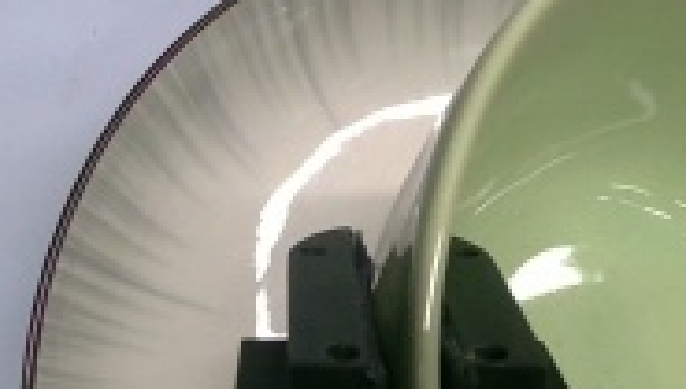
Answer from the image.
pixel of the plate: column 165, row 253
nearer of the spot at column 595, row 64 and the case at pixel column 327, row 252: Case not found
